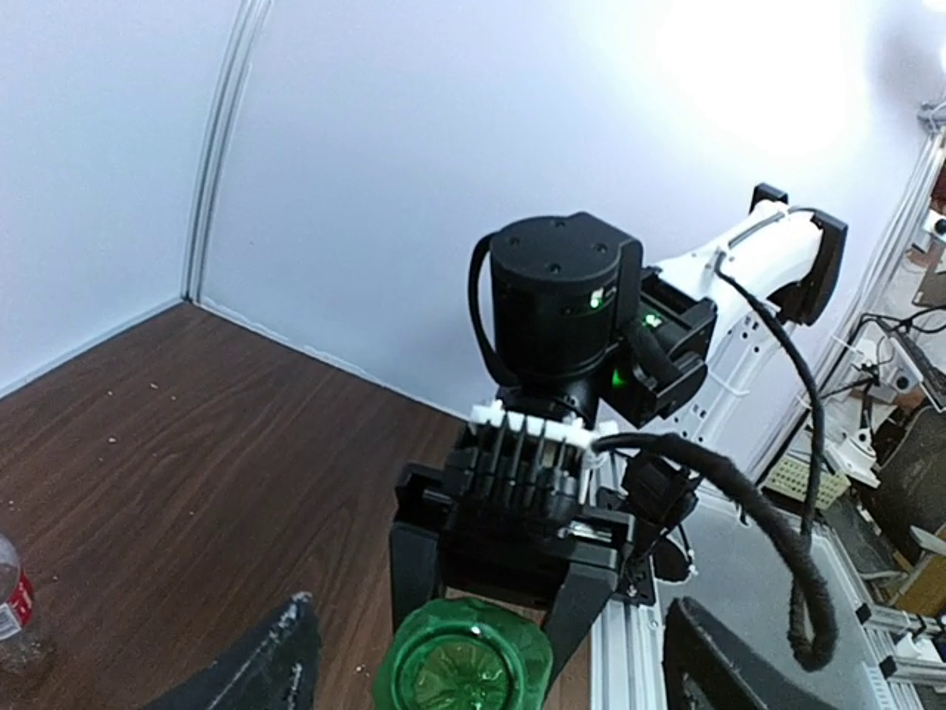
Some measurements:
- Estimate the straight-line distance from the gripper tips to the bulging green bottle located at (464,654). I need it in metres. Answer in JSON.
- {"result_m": 0.03}
